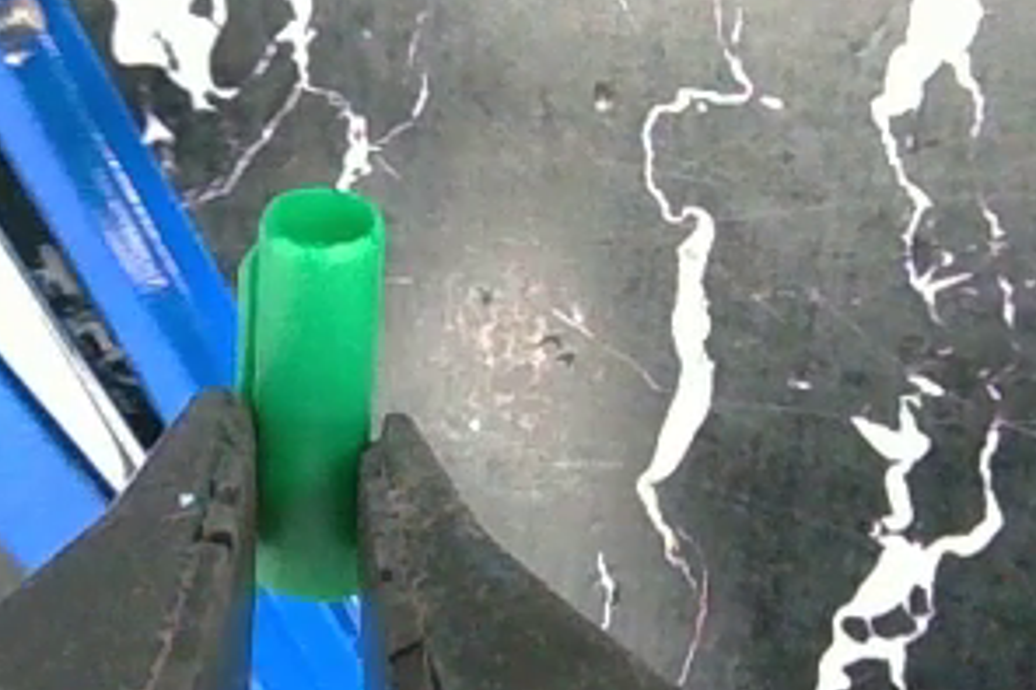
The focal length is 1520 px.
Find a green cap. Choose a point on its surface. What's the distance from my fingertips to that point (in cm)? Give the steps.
Where the fingertips would meet: pixel (305, 440), depth: about 14.9 cm
Green cap: pixel (320, 243), depth: about 12.7 cm
Ahead = object depth - fingertip depth = 12.7 - 14.9 = -2.2 cm
Right of the fingertips: about 0.2 cm
Down from the fingertips: about -1.9 cm
Total distance = sqrt(ahead^2 + right^2 + down^2) = sqrt((-2.2)^2 + 0.2^2 + (-1.9)^2) = 2.9 cm
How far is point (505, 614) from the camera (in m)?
0.091
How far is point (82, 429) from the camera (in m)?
0.237
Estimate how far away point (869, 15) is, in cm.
24.0
